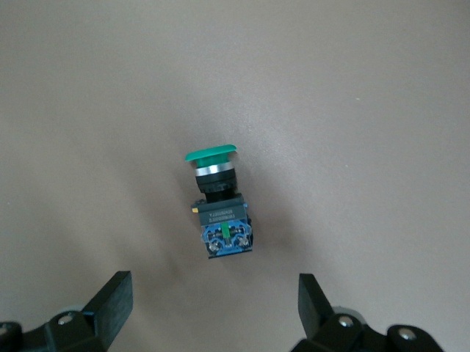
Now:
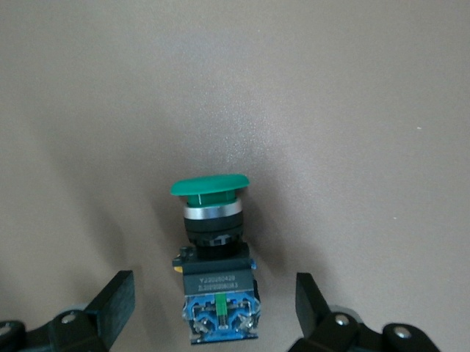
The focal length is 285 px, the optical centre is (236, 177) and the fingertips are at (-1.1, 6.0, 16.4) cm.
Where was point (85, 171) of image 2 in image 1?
[125, 156]
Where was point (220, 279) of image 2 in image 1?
[222, 213]
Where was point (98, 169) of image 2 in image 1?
[134, 153]
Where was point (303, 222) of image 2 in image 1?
[280, 175]
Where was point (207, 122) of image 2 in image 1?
[205, 112]
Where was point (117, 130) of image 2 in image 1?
[144, 125]
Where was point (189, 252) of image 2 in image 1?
[201, 201]
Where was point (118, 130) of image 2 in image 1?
[145, 125]
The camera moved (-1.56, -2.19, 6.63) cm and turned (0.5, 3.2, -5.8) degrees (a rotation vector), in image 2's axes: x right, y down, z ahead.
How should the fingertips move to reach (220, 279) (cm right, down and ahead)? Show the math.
Match in image 1: (222, 213)
Lens distortion: small
Corrected for the turn = (222, 213) rotated by (-0.5, -3.2, 5.8) degrees = (202, 213)
Parallax in y = 213 − 279 = -66 px
Pixels from centre = 213 − 177 = 36 px
Depth = (focal length × move down − pixels from centre × move ahead) / parallax = (285 × (-2.19) − 36 × 6.63) / (-66) = (-624.15 − 238.68) / (-66) = -862.83 / (-66) = 13.1 cm
Right of the camera = (x − centre x) × depth / focal length = (220 − 236) × 13.1 / 285 = -0.7 cm
Down from the camera = (y − centre y) × depth / focal length = (279 − 177) × 13.1 / 285 = 4.7 cm
From the fingertips = (right, down, depth) − fingertips = (-0.7, 4.7, 13.1) − (-1.1, 6.0, 16.4) = (0.4, -1.3, -3.3) cm
Between the fingers? maybe
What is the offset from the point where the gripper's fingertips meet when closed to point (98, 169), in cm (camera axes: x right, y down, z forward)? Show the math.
Match in image 1: (134, 153)
Lens distortion: small
Corrected for the turn = (134, 153) rotated by (-0.5, -3.2, 5.8) degrees = (119, 144)
Parallax in y = 144 − 169 = -25 px
Pixels from centre = 144 − 177 = -33 px
Depth = (focal length × move down − pixels from centre × move ahead) / parallax = (285 × (-2.19) − (-33) × 6.63) / (-25) = (-624.15 − (-218.79)) / (-25) = -405.36 / (-25) = 16.2 cm
Right of the camera = (x − centre x) × depth / focal length = (98 − 236) × 16.2 / 285 = -7.8 cm
Down from the camera = (y − centre y) × depth / focal length = (169 − 177) × 16.2 / 285 = -0.5 cm
From the fingertips = (right, down, depth) − fingertips = (-7.8, -0.5, 16.2) − (-1.1, 6.0, 16.4) = (-6.7, -6.5, -0.2) cm
Between the fingers? no
